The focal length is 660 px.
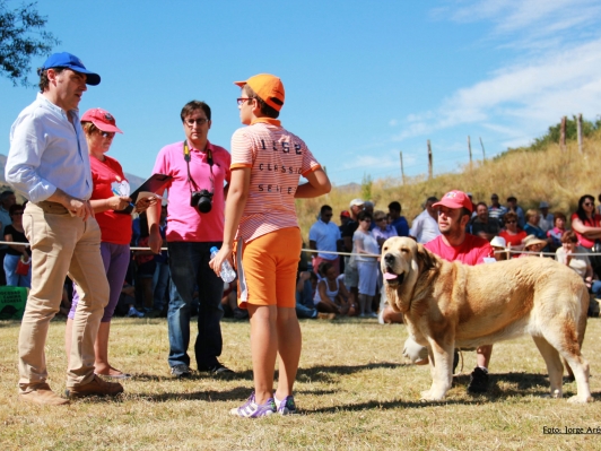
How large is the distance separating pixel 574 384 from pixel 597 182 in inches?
782

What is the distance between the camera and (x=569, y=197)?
2268 cm

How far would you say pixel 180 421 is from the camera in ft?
12.8

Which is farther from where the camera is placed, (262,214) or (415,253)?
(415,253)

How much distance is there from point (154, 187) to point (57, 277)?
1.25 m

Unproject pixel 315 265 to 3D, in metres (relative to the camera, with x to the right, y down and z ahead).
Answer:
(0.30, 0.78, 13.08)

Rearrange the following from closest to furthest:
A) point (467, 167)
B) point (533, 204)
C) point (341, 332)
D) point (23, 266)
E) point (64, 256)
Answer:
point (64, 256) < point (341, 332) < point (23, 266) < point (533, 204) < point (467, 167)

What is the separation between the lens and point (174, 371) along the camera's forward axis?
5533 millimetres

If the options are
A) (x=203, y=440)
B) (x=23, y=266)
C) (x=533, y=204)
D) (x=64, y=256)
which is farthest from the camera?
(x=533, y=204)

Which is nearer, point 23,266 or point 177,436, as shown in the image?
point 177,436

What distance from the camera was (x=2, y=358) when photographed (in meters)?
6.19

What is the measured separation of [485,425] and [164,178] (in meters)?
3.01

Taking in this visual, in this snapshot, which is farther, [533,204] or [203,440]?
[533,204]

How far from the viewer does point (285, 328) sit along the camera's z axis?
4085mm

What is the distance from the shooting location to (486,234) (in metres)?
13.7

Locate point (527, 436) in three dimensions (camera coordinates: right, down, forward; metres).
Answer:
(1.29, 1.20, 3.77)

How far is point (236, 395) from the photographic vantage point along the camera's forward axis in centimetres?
481

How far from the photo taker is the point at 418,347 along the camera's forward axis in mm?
5534

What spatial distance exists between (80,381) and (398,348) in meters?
4.17

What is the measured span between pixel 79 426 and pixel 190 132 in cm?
272

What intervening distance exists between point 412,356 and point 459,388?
45cm

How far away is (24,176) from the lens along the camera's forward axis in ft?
13.0

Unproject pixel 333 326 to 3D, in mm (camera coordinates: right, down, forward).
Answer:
(506, 1530, 10055)
